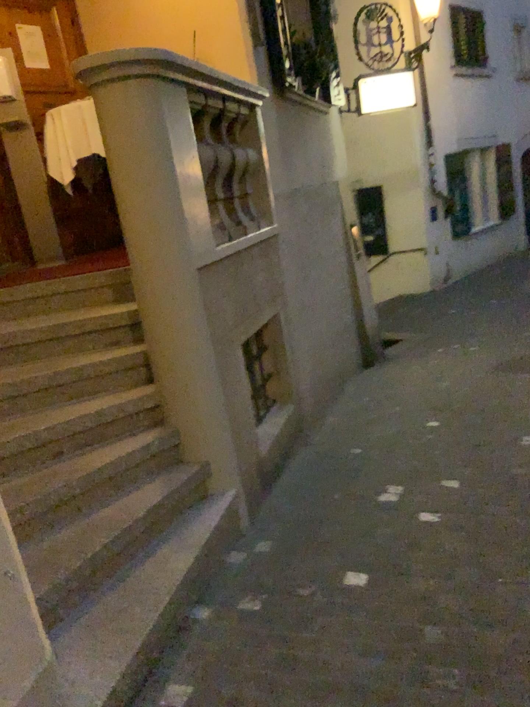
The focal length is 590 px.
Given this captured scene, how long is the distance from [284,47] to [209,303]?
2417 millimetres

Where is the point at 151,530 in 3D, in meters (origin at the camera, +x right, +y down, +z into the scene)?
(-0.49, 0.80, 2.57)

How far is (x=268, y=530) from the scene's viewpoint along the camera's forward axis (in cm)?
298

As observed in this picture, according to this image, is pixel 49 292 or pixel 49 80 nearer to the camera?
pixel 49 292

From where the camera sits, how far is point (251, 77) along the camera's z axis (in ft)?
12.9

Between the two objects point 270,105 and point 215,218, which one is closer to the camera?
point 215,218

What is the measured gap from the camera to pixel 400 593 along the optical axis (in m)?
2.33

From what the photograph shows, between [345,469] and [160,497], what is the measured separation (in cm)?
148

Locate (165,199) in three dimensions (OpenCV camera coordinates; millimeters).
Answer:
(-417, -624, 2506)

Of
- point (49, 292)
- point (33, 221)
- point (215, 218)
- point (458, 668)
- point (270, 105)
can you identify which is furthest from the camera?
point (33, 221)

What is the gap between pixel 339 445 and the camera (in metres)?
4.17

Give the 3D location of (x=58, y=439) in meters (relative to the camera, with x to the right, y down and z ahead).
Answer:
(-0.93, 0.42, 2.66)

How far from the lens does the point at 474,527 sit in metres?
2.81

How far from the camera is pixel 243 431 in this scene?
3.04 metres

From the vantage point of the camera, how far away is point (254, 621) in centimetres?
226

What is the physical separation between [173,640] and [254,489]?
3.30 feet

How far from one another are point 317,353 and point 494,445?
157cm

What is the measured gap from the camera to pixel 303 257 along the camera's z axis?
4.61m

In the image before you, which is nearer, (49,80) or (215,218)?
(215,218)

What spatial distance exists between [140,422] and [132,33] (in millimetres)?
3210

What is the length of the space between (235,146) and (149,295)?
1.27 meters

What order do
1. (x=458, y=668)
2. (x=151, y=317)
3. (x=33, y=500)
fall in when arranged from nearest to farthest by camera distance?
(x=458, y=668) < (x=33, y=500) < (x=151, y=317)

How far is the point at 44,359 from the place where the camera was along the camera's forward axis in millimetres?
2928
